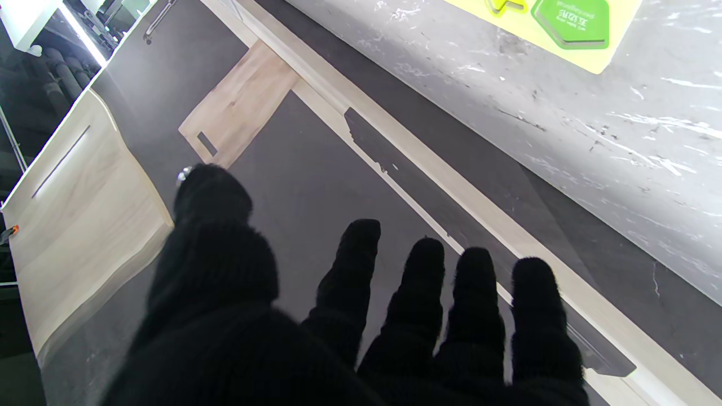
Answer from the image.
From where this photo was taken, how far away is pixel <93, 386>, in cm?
64.3 cm
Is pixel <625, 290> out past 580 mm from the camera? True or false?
false
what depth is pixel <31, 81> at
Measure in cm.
229.6 cm
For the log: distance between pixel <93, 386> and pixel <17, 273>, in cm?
41.8 cm
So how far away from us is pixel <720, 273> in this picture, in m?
0.295 m
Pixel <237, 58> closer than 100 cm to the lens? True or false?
true
